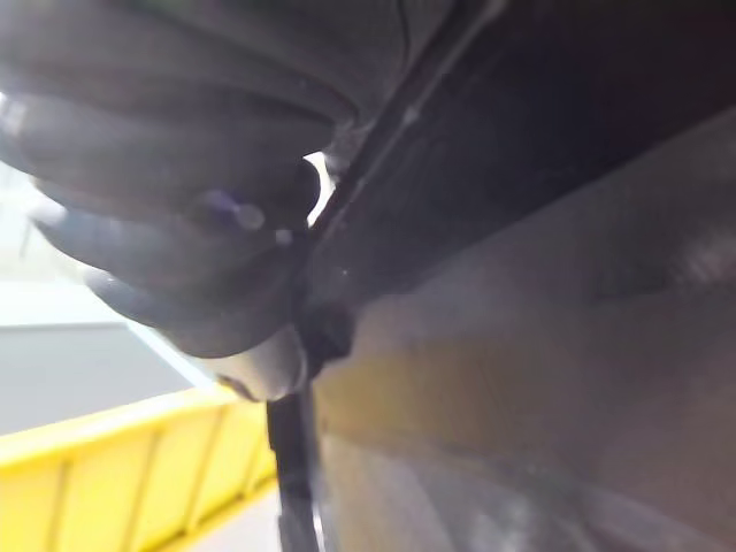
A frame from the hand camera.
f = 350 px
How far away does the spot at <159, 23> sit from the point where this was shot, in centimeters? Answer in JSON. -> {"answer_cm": 4.6}
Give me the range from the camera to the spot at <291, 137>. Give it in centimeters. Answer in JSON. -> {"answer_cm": 6.2}
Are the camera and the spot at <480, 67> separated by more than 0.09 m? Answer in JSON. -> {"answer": false}
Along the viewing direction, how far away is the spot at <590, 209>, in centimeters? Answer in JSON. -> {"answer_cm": 4.5}
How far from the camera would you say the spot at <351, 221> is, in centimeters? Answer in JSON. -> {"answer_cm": 8.0}
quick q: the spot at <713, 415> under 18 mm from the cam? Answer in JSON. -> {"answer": false}
